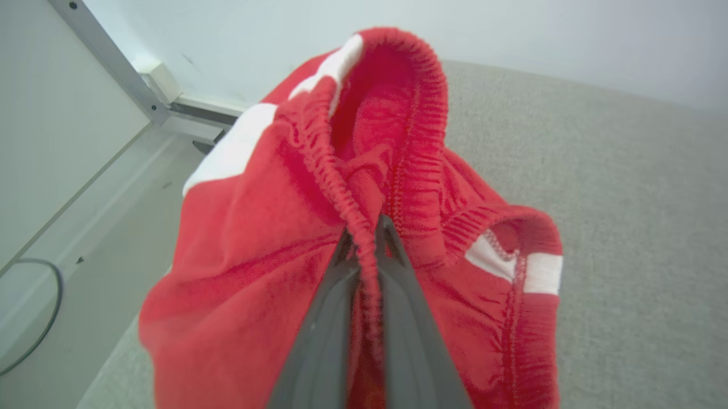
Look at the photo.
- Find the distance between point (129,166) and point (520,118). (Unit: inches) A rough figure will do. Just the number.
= 33
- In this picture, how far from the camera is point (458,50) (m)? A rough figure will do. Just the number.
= 0.36
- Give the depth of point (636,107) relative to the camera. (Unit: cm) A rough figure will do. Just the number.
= 23
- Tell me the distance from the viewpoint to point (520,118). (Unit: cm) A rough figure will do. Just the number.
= 23
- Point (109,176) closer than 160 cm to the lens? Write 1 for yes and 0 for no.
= 1
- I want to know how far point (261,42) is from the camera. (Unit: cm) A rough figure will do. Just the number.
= 46
